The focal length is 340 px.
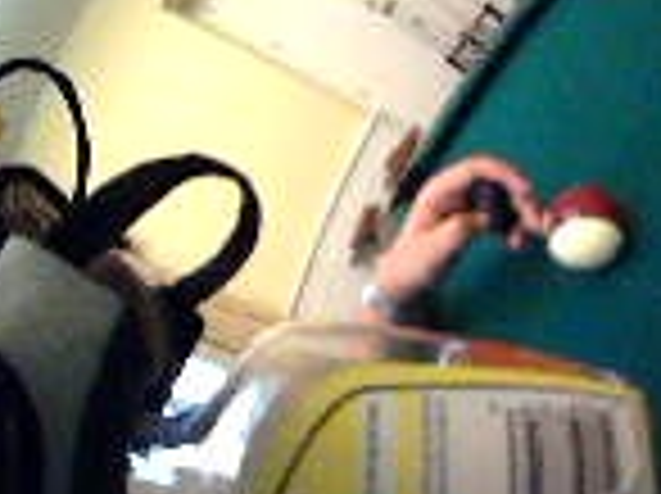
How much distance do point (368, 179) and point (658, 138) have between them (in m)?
2.313

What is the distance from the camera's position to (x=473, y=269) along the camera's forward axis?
377 mm

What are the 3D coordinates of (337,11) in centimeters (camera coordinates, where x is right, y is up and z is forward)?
(-8.9, 165.0, 220.2)

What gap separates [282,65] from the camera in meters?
2.346

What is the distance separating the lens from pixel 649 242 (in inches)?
6.16

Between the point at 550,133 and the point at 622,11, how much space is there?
210 millimetres

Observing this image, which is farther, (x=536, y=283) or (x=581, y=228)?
(x=536, y=283)

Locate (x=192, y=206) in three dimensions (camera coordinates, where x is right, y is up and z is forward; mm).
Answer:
(-963, 258, 2417)

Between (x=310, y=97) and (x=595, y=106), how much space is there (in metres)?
2.324

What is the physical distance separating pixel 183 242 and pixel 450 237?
2.456m

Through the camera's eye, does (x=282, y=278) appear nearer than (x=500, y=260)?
No

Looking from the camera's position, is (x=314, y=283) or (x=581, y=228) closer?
(x=581, y=228)

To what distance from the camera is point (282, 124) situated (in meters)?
2.400

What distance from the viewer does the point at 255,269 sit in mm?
2514

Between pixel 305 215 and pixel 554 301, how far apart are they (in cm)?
228.5

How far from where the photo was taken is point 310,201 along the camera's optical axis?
2460mm

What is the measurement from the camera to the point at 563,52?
36.7 centimetres

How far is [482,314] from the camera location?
32.3 centimetres

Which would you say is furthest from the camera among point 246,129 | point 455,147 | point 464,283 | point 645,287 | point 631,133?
point 246,129

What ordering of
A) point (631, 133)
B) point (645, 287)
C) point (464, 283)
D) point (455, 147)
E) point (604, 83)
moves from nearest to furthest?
point (645, 287), point (631, 133), point (604, 83), point (464, 283), point (455, 147)

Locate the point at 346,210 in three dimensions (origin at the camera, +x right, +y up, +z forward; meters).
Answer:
(0.105, 0.253, 2.480)

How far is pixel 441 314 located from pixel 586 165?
0.799 feet

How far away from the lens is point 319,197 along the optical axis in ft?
8.045
